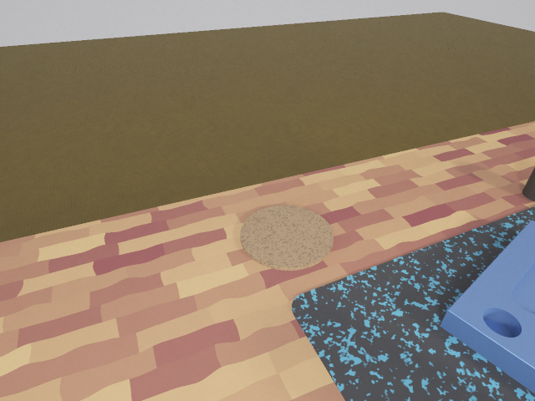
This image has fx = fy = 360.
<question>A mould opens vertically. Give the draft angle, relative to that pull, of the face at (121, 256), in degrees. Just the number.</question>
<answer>90</answer>
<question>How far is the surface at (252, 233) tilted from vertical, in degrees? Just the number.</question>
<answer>90</answer>
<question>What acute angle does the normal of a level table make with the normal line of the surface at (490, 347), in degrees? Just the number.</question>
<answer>90</answer>
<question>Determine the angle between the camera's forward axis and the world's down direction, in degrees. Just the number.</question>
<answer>54</answer>
